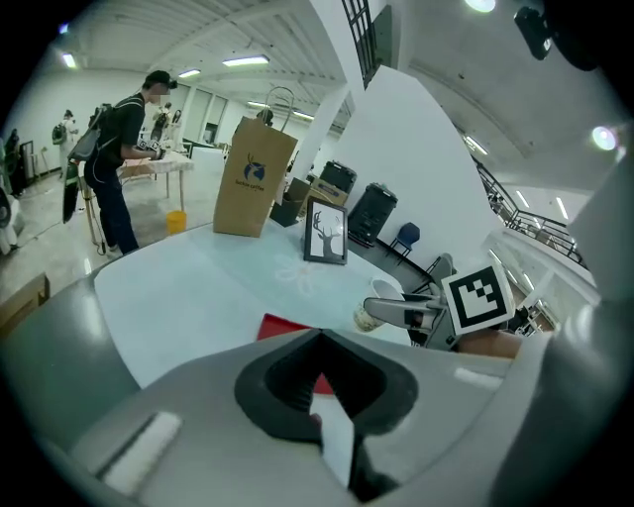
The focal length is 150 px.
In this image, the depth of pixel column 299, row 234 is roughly 20.8 inches.
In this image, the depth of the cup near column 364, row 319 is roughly 9.1 inches.
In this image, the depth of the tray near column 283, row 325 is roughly 9.2 inches.
